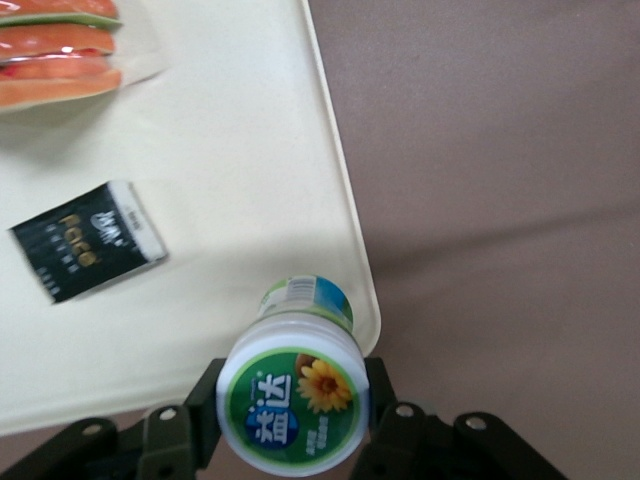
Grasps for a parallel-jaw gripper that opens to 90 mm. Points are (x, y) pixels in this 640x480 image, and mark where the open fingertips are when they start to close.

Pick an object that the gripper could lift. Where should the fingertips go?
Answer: [[69, 186], [127, 290]]

